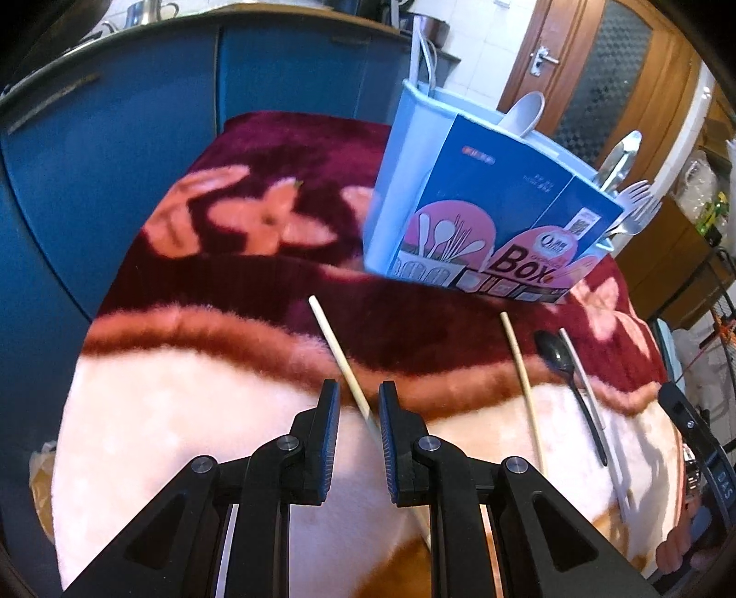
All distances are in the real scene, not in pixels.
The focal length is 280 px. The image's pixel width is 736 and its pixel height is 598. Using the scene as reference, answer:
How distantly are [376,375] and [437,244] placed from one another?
0.080 m

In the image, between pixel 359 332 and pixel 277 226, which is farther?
pixel 277 226

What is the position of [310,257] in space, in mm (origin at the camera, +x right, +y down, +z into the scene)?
(-36, -41, 197)

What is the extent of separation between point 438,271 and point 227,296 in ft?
0.421

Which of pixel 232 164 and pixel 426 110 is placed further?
pixel 232 164

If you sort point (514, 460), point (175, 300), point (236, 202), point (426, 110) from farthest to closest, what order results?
point (236, 202) > point (175, 300) > point (426, 110) > point (514, 460)

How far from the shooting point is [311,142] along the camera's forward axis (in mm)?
281

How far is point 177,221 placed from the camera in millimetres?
186

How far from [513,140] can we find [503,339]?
4.78 inches

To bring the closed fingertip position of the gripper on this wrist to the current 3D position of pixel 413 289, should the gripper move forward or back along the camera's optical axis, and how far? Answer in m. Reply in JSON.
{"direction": "forward", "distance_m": 0.047}

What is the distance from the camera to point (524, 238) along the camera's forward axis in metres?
0.138

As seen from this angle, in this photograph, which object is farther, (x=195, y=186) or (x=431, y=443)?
(x=195, y=186)

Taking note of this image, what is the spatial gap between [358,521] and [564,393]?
6.06 inches

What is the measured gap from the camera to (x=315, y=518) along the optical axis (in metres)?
0.097

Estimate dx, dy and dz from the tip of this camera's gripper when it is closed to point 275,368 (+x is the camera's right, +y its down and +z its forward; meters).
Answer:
(-0.041, -0.009, 0.001)

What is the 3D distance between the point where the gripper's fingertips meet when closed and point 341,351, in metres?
0.021

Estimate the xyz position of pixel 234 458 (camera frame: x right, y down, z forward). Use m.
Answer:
(-0.056, 0.063, 0.105)

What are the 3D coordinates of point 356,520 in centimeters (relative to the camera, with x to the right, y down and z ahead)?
(-0.2, 8.9, 10.0)

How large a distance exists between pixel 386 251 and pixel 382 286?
0.022m

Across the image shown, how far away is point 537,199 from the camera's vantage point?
0.114 m

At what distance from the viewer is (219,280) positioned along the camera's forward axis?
15.4 centimetres

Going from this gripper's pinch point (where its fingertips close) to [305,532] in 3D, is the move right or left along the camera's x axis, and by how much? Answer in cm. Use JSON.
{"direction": "left", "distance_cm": 2.3}

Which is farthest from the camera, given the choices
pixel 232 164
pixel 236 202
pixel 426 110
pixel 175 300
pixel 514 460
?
pixel 232 164

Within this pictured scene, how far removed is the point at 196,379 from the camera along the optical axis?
0.120 meters

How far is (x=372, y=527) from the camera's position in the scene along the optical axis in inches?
3.89

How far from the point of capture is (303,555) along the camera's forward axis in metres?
0.086

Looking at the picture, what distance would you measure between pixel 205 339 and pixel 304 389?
59 millimetres
